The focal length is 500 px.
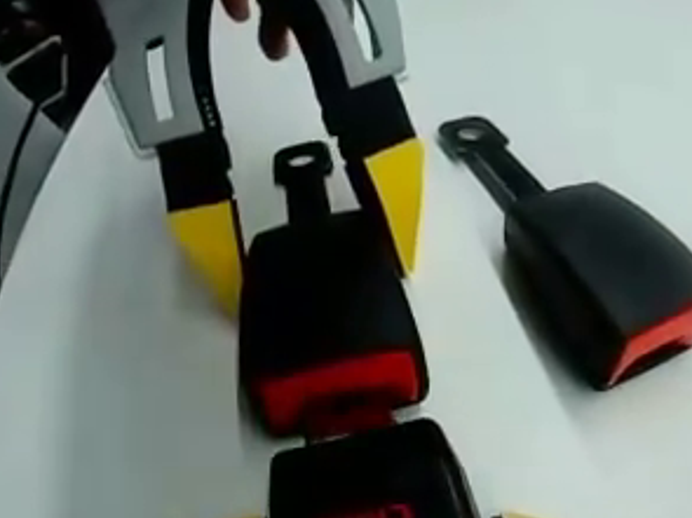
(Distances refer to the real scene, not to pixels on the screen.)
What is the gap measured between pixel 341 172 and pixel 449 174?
50 millimetres

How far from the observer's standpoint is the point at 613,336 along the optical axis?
0.408ft

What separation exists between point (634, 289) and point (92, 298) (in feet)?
0.689

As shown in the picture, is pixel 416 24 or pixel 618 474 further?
pixel 416 24

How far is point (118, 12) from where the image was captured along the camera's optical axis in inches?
4.98

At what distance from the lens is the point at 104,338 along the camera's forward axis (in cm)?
18.3

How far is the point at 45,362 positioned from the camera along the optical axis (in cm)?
17.8

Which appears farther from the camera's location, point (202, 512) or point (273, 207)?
point (273, 207)

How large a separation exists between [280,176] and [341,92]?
7.8cm

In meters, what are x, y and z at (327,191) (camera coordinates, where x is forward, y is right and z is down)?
(0.215, -0.008, -0.030)

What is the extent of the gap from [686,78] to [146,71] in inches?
13.85

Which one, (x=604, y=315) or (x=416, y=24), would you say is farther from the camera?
(x=416, y=24)

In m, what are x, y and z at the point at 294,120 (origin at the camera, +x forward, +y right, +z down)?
(0.279, -0.030, -0.080)

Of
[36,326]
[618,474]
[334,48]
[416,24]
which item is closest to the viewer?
[618,474]

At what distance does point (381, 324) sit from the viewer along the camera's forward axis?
13.5 cm

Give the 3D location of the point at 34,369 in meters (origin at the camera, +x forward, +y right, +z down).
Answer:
(0.177, -0.133, 0.043)

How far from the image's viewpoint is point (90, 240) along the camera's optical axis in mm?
231

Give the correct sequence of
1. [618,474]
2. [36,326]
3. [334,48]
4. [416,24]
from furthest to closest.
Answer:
[416,24] > [36,326] > [334,48] > [618,474]

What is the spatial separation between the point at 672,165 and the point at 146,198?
27.4 centimetres

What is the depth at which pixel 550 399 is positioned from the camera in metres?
0.140

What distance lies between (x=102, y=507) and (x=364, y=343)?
0.101 m

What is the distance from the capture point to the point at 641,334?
12.1 centimetres

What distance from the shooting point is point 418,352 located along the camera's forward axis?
133 mm
